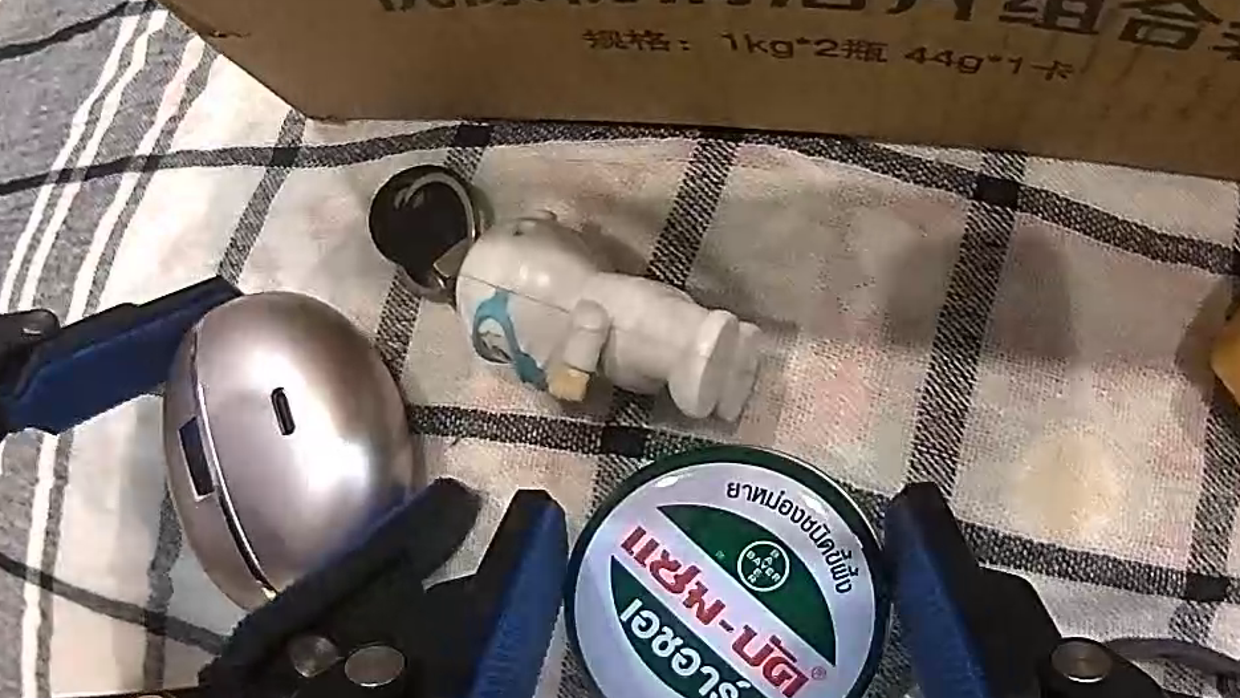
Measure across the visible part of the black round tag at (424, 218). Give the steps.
True size ≈ 1.9 cm
Opposite edges: (398, 268), (452, 169)
Size in pixels = √((452 − 398)² + (268 − 169)²) = 113 px
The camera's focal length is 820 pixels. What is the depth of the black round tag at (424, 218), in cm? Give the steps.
Distance from the camera = focal length × true size / size in pixels = 820 × 1.9 / 113 = 13.8 cm
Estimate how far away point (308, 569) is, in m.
0.10
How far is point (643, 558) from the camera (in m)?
0.11
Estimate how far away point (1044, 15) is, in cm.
8.2
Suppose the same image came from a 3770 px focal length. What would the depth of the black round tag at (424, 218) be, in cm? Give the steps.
Distance from the camera = focal length × true size / size in pixels = 3770 × 1.9 / 113 = 63.4 cm
